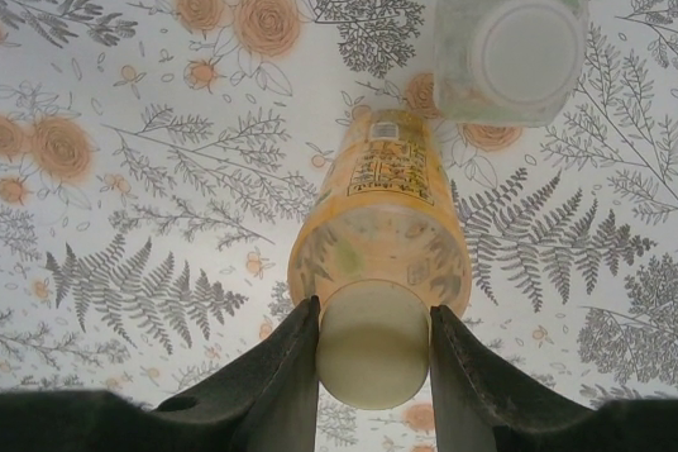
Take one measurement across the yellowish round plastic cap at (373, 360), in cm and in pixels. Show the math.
Real size ≈ 3.4 cm
Opposite edges: (373, 281), (373, 409)
Size in pixels = 409 - 281 = 128 px
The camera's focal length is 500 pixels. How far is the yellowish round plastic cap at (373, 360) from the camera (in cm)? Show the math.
Distance from the camera = focal length * real size / size in pixels = 500 * 3.4 / 128 = 13.3 cm
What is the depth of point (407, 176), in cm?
17.2
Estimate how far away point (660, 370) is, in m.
0.363
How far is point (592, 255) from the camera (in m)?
0.333
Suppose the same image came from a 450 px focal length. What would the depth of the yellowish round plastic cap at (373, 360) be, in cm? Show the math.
Distance from the camera = focal length * real size / size in pixels = 450 * 3.4 / 128 = 12.0 cm
